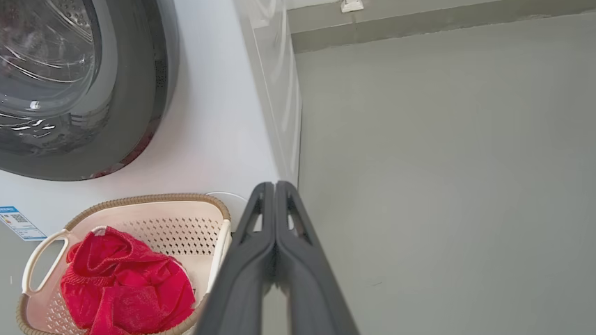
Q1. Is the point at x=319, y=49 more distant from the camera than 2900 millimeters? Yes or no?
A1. No

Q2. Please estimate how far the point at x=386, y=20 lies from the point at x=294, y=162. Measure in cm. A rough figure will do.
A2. 73 centimeters

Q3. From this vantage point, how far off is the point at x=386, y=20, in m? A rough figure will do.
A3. 1.15 meters

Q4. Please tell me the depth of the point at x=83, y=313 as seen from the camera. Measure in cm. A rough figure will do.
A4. 46 centimeters

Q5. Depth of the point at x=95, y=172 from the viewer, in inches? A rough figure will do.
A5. 19 inches

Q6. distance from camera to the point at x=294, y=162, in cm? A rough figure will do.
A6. 69 centimeters

